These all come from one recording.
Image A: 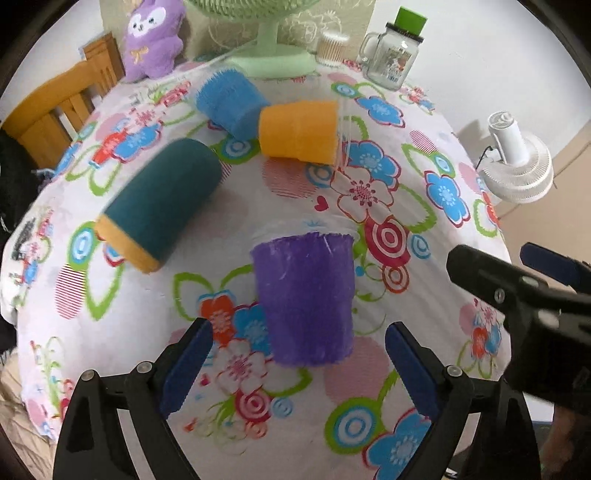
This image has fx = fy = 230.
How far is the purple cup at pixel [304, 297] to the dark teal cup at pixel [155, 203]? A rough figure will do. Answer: The direct distance between the purple cup at pixel [304, 297] and the dark teal cup at pixel [155, 203] works out to 12 cm.
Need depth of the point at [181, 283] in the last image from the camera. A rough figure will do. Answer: The point at [181, 283] in the last image is at a depth of 17 cm.
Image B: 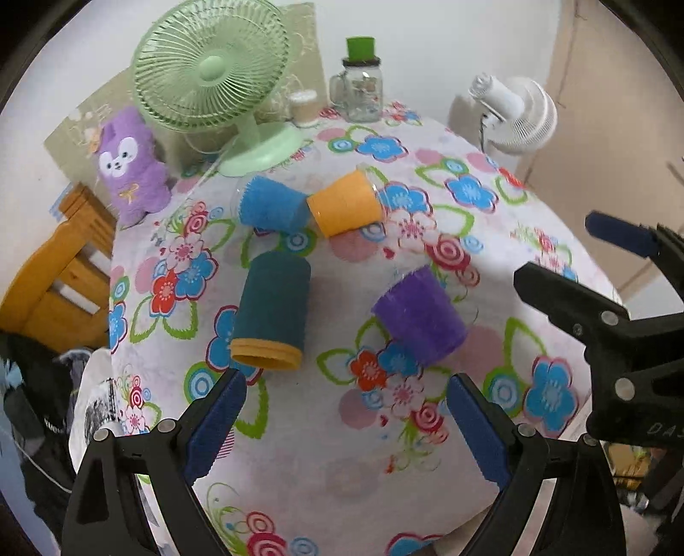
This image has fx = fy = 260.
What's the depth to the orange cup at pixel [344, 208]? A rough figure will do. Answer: The distance from the camera to the orange cup at pixel [344, 208] is 28 cm.
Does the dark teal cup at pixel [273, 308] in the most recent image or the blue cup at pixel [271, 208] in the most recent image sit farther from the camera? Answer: Of the dark teal cup at pixel [273, 308] in the most recent image and the blue cup at pixel [271, 208] in the most recent image, the one sitting further away is the blue cup.
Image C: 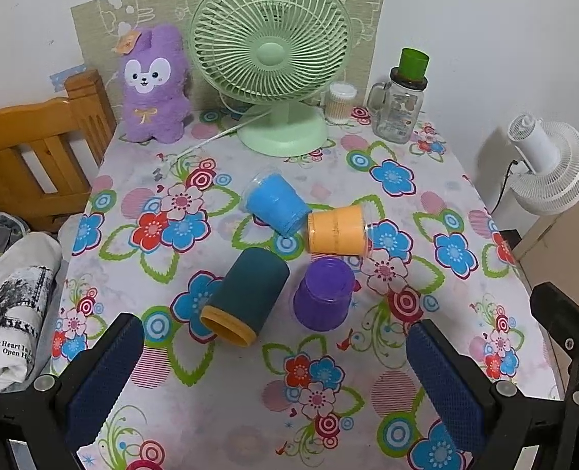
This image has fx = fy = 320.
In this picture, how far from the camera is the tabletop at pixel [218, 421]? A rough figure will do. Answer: The distance between the lens and the tabletop at pixel [218, 421] is 30 cm.
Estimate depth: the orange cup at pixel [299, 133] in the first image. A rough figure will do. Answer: In camera coordinates, the orange cup at pixel [299, 133] in the first image has a depth of 18 cm.
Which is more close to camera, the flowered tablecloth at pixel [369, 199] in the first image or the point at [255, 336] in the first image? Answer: Of the flowered tablecloth at pixel [369, 199] in the first image and the point at [255, 336] in the first image, the one in front from the camera's view is the point at [255, 336] in the first image.
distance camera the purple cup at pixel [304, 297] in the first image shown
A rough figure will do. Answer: The depth of the purple cup at pixel [304, 297] in the first image shown is 12 cm.
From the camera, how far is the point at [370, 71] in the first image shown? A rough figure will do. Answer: The distance from the camera to the point at [370, 71] in the first image shown is 31 cm.
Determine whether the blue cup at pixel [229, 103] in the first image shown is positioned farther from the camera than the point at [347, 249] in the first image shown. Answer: Yes.
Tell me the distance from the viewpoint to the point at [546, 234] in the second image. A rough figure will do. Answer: Relative to the camera, the point at [546, 234] in the second image sits at a depth of 30 cm.
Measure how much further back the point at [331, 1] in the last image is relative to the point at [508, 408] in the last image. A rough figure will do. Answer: Taking the point at [508, 408] in the last image as the reference, the point at [331, 1] in the last image is farther away by 25 cm.
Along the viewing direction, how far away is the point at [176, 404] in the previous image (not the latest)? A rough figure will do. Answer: The distance from the camera to the point at [176, 404] in the previous image (not the latest) comes out to 24 cm.
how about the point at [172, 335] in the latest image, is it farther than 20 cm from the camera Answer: Yes.
